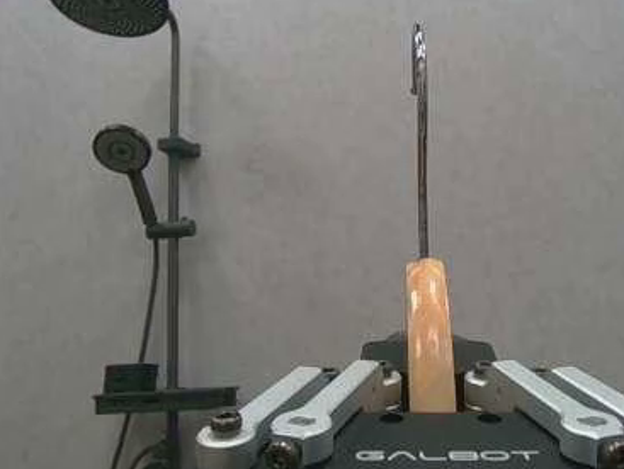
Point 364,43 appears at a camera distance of 152 centimetres.
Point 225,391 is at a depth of 140 centimetres.
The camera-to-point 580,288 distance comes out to 130 centimetres.
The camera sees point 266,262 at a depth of 151 centimetres.
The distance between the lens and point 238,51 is 161 centimetres.
